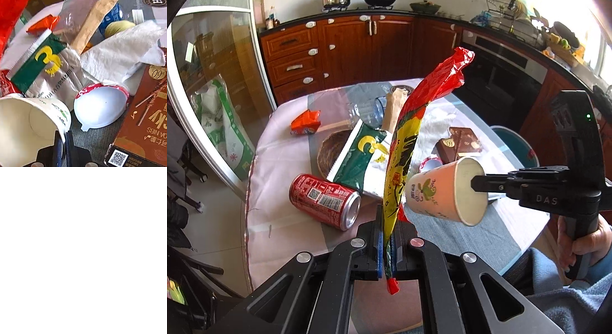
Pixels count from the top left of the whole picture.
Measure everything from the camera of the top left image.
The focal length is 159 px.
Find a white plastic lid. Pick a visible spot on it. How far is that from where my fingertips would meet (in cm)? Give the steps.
Where the fingertips would meet: at (64, 139), depth ≈ 12.9 cm
White plastic lid: at (101, 107), depth ≈ 20.5 cm
Ahead = object depth - fingertip depth = 20.5 - 12.9 = 7.6 cm
Right of the fingertips ≈ 5.0 cm
Down from the fingertips ≈ -2.1 cm
Total distance = √(ahead² + right² + down²) = √(7.6² + 5.0² + (-2.1)²) = 9.3 cm
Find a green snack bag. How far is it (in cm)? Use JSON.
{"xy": [45, 62], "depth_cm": 23.6}
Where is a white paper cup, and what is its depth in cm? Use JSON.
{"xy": [18, 128], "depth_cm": 15.0}
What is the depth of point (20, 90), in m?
0.253
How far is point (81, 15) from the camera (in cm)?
39.1
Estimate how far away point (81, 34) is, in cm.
21.9
